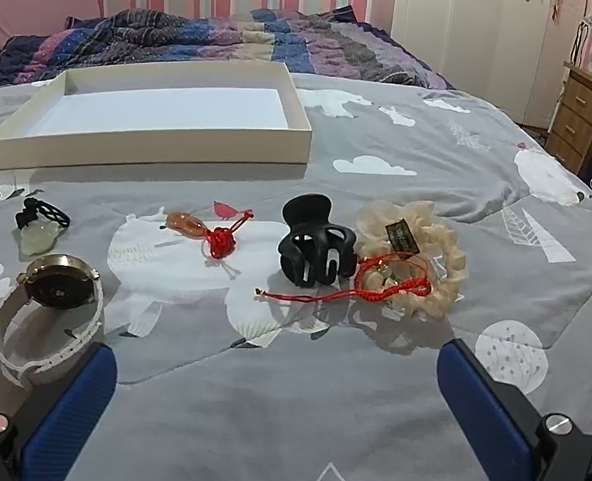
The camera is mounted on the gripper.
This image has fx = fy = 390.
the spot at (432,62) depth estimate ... 2.328 m
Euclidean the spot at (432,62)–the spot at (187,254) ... 2.608 m
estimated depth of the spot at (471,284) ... 0.254 m
